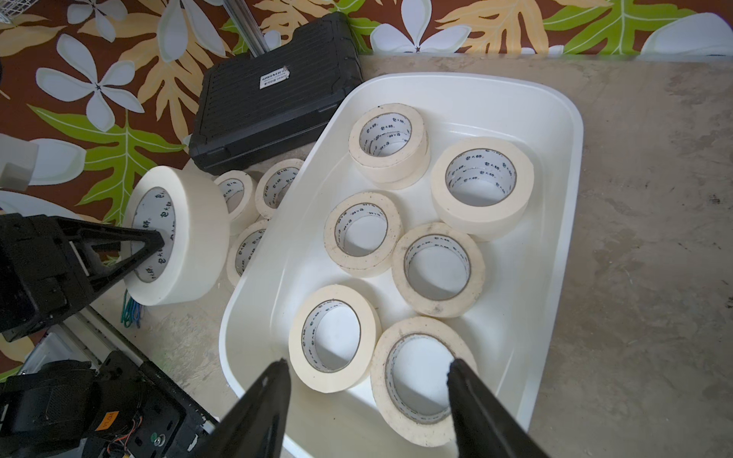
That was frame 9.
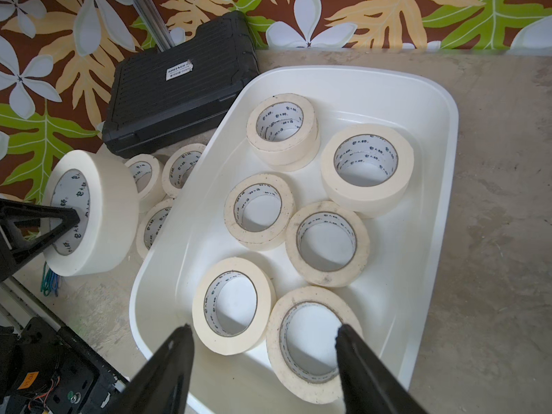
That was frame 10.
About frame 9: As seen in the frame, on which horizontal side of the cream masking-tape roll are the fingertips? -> right
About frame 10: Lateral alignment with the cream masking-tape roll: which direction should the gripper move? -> left
